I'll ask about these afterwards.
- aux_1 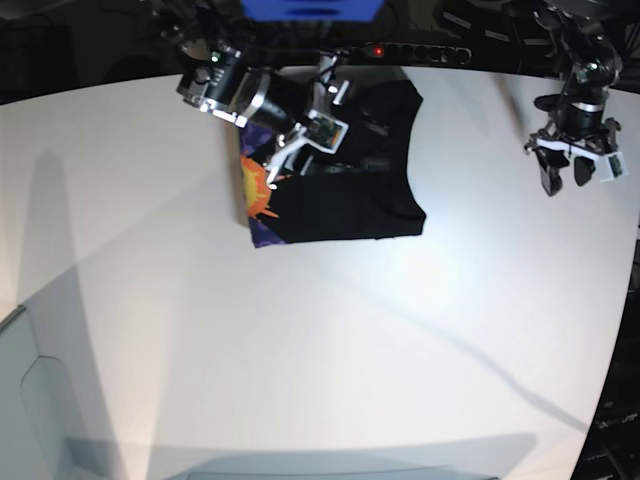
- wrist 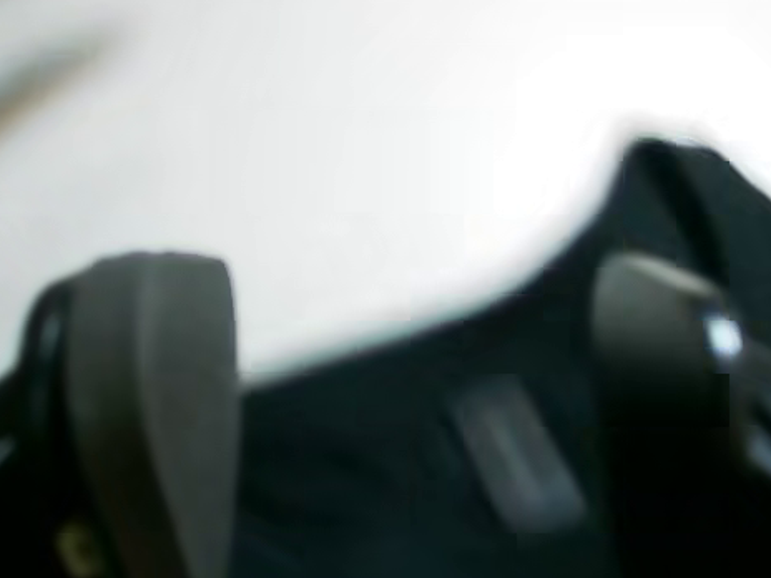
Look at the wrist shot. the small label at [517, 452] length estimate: 4.6cm.
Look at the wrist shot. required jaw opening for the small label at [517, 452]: 2.2cm.
